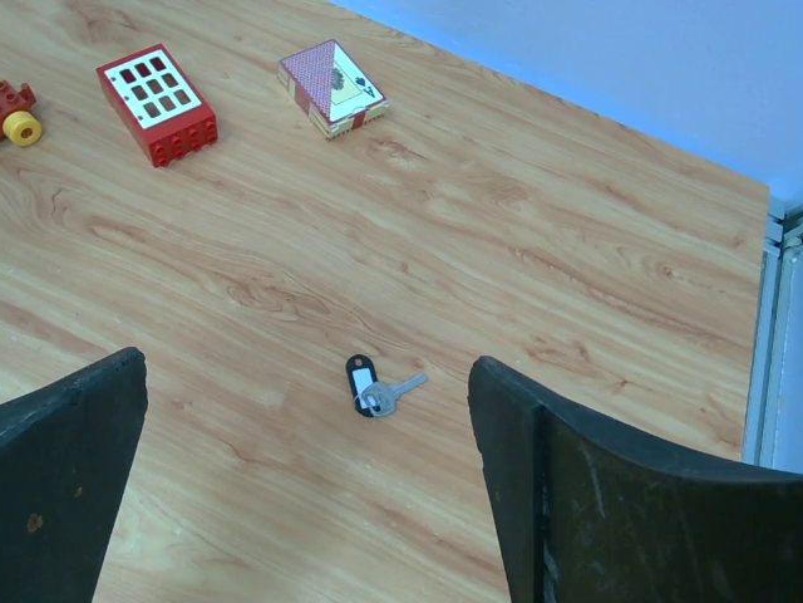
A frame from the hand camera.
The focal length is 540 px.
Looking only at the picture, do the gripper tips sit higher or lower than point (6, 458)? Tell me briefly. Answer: In the picture, the gripper tips appear higher than point (6, 458).
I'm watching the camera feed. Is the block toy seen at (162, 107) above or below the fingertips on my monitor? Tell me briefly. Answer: The block toy seen at (162, 107) appears above the fingertips in the picture.
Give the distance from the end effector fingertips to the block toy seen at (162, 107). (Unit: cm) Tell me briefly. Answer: My estimate: 37.6cm.
